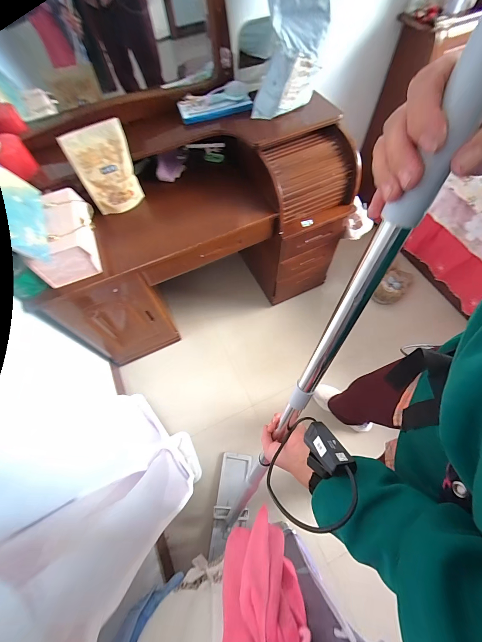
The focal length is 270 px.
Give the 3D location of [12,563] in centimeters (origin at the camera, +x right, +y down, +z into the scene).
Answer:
(-27.8, 29.6, 32.8)

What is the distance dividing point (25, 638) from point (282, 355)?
1.13 m

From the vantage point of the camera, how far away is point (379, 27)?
1103 millimetres

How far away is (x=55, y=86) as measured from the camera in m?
1.05

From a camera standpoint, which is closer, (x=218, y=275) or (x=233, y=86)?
(x=233, y=86)

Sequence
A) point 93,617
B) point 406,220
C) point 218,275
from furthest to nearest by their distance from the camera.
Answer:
point 218,275, point 93,617, point 406,220

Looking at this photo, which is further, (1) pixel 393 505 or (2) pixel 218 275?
(2) pixel 218 275

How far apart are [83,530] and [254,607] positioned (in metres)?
0.30

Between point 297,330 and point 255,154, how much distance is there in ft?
2.62

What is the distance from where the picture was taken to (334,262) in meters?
1.28

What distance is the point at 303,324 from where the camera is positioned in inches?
53.84

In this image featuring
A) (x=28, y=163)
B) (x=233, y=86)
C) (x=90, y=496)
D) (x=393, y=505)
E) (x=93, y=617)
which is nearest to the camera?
(x=393, y=505)

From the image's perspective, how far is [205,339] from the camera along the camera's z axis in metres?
1.34

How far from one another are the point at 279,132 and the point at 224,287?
2.458 feet

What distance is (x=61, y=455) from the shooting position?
0.90 meters

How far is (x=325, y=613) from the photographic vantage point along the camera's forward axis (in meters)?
0.43

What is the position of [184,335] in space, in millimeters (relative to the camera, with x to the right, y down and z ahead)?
(-274, 69, 1319)

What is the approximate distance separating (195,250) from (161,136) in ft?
1.66

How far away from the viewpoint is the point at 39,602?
1.065 ft

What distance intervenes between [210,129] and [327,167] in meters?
0.43

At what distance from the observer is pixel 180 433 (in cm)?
112.5

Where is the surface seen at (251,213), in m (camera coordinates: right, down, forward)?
(0.037, -0.370, 0.923)
